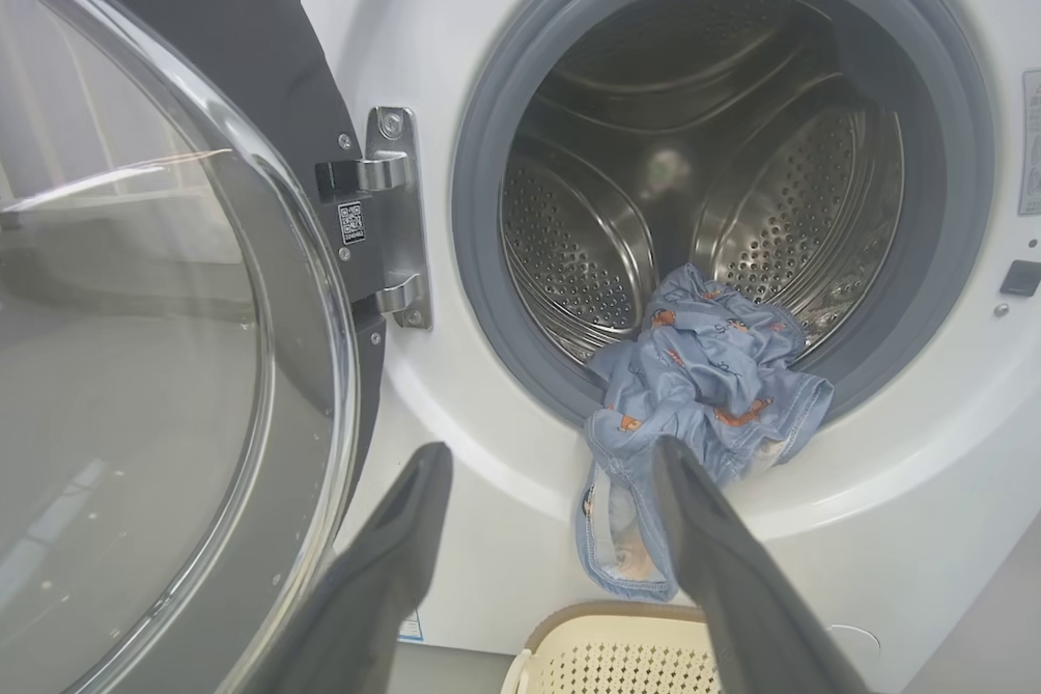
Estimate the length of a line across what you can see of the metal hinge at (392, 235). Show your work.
Physical size: about 14.1 cm
Edges: (381, 106), (401, 325)
Apparent size = sqrt((401 - 381)^2 + (325 - 106)^2) = 220 px
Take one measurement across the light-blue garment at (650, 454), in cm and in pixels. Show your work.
Physical size: about 26.1 cm
Edges: (576, 541), (779, 307)
Apparent size = sqrt((779 - 576)^2 + (541 - 307)^2) = 310 px
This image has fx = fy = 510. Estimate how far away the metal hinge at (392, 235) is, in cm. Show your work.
Distance = focal length * physical size / apparent size = 510 * 14.1 / 220 = 32.7 cm
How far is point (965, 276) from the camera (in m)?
0.321
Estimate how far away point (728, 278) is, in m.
0.700
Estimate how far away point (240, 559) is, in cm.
23.3
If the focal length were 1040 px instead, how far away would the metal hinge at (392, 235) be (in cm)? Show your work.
Distance = focal length * physical size / apparent size = 1040 * 14.1 / 220 = 66.7 cm
